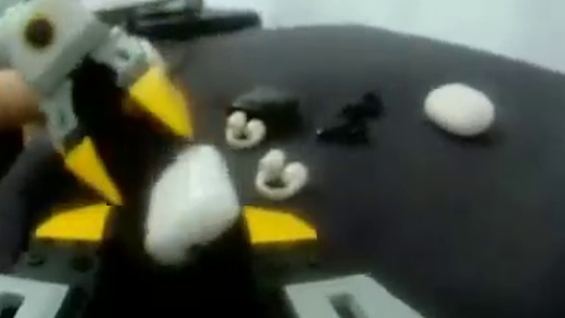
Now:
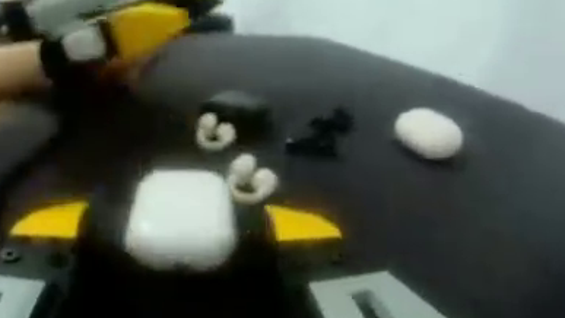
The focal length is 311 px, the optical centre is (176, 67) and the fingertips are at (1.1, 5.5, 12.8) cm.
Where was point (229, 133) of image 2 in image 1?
[259, 130]
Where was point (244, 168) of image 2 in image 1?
[274, 163]
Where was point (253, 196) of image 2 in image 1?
[284, 191]
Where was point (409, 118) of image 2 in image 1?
[439, 96]
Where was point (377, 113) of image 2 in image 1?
[407, 94]
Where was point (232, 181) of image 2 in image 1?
[261, 177]
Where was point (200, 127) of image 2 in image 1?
[229, 127]
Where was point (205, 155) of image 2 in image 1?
[233, 153]
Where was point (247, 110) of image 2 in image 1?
[276, 104]
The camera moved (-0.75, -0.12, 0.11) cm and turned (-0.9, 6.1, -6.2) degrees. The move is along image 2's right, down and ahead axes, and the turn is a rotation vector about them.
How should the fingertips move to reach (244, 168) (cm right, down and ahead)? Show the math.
Match in image 1: (274, 163)
Lens distortion: too large to triangulate
Estimated depth ≈ 15.8 cm
Right of the camera ≈ 3.7 cm
Down from the camera ≈ 5.5 cm
From the fingertips = (right, down, depth) − fingertips = (3.7, 5.5, 15.8) − (1.1, 5.5, 12.8) = (2.6, 0.0, 3.0) cm
Between the fingers? no
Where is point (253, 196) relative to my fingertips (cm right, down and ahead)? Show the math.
Match in image 1: (284, 191)
Lens distortion: too large to triangulate
Estimated depth ≈ 14.6 cm
Right of the camera ≈ 3.9 cm
Down from the camera ≈ 6.6 cm
From the fingertips = (right, down, depth) − fingertips = (3.9, 6.6, 14.6) − (1.1, 5.5, 12.8) = (2.8, 1.1, 1.8) cm
Between the fingers? no
